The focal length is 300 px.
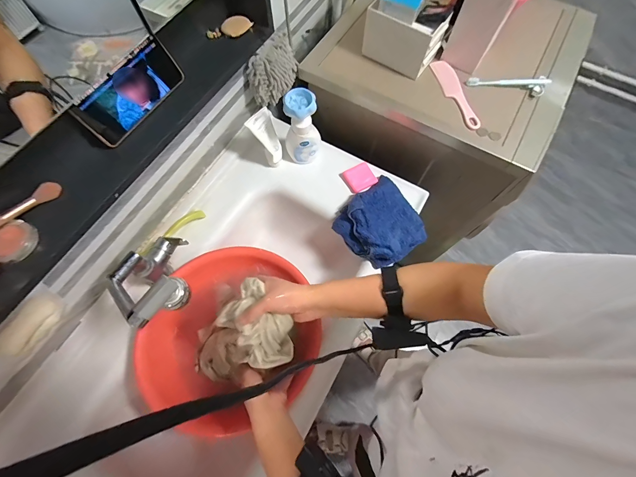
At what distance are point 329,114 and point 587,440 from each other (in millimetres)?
777

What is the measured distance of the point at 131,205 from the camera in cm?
59.9

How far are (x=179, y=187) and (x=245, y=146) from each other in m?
0.20

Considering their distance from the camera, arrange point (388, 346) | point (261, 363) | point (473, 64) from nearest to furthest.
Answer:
1. point (388, 346)
2. point (261, 363)
3. point (473, 64)

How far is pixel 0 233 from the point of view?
38.1 centimetres

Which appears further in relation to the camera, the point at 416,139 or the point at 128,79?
the point at 416,139

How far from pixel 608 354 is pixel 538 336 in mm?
54

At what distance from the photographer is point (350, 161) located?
78.2cm

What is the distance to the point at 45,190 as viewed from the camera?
0.41 meters

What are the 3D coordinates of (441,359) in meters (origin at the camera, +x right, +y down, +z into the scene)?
(0.153, 0.150, 0.369)

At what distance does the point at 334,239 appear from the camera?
2.705 ft

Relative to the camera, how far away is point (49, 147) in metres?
0.41

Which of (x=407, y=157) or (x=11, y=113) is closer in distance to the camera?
(x=11, y=113)

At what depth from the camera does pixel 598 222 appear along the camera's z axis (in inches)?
61.18

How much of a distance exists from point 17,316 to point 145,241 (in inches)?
9.70

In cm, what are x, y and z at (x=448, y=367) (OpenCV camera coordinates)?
(14.9, 14.8, 34.1)

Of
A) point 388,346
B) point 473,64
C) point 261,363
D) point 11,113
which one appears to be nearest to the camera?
point 388,346

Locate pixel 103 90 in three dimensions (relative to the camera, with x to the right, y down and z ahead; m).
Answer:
(-0.297, -0.204, 0.405)

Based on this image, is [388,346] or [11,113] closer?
[388,346]

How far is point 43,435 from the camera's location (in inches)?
25.13

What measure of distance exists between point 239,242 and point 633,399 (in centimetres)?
73.2

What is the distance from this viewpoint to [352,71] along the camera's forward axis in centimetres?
72.8

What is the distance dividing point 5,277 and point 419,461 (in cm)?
54.0
